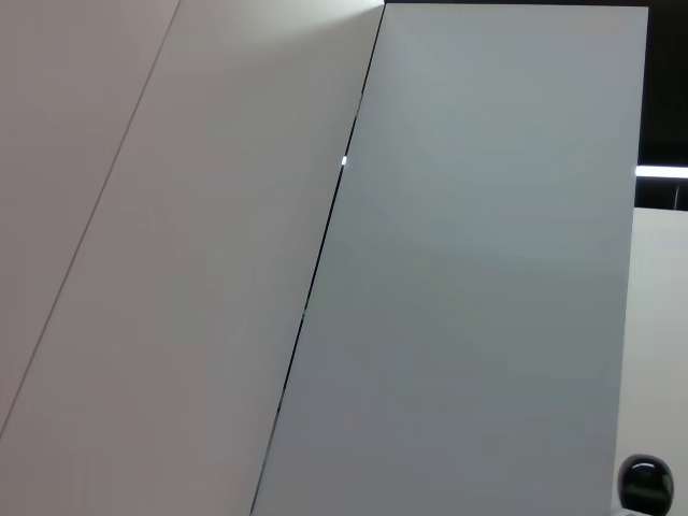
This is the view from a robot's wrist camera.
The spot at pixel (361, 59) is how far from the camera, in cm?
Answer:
Somewhere near 103.1 cm.
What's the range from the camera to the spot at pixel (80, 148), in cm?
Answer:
I'd say 50.6 cm.
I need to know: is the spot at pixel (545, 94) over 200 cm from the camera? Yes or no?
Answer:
No
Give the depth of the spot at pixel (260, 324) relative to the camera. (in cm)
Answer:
Maybe 77.9 cm.
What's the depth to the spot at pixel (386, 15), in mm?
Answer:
1109 mm or so.
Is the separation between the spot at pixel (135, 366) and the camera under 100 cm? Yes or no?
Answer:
Yes
